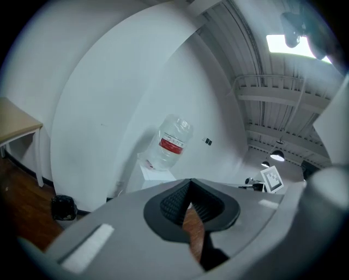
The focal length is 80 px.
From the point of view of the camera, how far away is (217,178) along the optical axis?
7.600 ft

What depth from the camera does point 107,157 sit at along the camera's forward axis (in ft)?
1.915

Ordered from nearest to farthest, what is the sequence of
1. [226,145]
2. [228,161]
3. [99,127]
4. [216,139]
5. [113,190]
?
[99,127]
[113,190]
[216,139]
[226,145]
[228,161]

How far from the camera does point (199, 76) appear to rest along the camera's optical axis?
0.993 m

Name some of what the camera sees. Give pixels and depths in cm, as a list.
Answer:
- dispenser (155,174): 60.3 cm

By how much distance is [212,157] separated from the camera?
1773 millimetres

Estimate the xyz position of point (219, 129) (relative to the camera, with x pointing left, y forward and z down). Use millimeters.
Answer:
(-930, 1620, -198)

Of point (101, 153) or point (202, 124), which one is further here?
point (202, 124)

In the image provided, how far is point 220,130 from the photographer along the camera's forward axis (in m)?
1.656

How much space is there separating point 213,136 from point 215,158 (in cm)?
64.4

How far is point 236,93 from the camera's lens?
5.263ft

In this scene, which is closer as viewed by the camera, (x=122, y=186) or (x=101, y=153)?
(x=101, y=153)

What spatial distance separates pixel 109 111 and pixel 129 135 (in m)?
0.342

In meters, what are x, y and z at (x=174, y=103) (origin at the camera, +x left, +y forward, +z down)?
(0.017, 0.927, -0.421)

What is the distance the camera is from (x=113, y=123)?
48.0 centimetres

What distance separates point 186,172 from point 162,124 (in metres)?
1.151

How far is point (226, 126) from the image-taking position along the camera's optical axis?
1.777 m

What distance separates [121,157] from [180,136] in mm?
655
